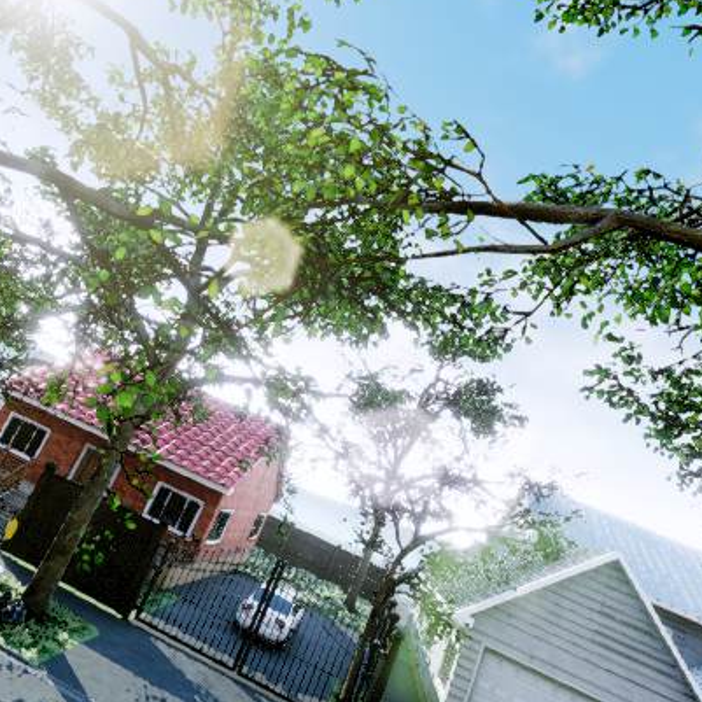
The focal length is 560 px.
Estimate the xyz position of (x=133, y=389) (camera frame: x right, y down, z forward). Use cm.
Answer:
(-159, 28, 399)

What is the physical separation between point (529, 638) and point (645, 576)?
11.0 metres

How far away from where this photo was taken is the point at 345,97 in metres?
3.54

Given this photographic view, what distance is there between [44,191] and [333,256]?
7.99 m

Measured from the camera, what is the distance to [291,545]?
36.7 m

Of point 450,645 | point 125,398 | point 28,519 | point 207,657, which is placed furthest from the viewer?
point 450,645

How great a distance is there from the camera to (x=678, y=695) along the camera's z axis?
15069 millimetres

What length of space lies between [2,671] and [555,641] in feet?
43.3

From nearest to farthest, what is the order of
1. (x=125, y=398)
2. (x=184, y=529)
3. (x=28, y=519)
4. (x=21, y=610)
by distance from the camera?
(x=125, y=398) → (x=21, y=610) → (x=28, y=519) → (x=184, y=529)

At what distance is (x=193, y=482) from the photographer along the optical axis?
68.4ft

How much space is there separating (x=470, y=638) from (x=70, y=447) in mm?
15949

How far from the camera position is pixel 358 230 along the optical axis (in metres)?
8.52

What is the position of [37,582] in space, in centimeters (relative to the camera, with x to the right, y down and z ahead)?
(-699, 512, 1214)

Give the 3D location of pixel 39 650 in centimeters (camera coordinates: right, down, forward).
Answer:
(-629, 601, 1102)

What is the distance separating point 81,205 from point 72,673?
9.89m

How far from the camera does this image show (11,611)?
11302mm

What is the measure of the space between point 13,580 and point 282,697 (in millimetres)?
7103

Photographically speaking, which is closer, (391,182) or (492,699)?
(391,182)

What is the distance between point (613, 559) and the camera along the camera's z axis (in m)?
15.8

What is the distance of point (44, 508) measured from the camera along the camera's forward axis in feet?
50.2

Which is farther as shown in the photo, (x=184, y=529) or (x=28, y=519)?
(x=184, y=529)

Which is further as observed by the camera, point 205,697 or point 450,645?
point 450,645

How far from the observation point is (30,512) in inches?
602
